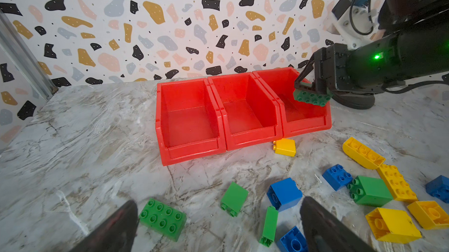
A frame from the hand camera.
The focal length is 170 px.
If I crop a thin strip at a time from the right side, which of the blue lego at (284, 195) or the green brick at (160, 217) stays in the picture longer?
Answer: The green brick.
In this frame rotated by 180 degrees, is the green brick at (160, 217) to the left or right of the green lego at (233, 199)?
Answer: Right.
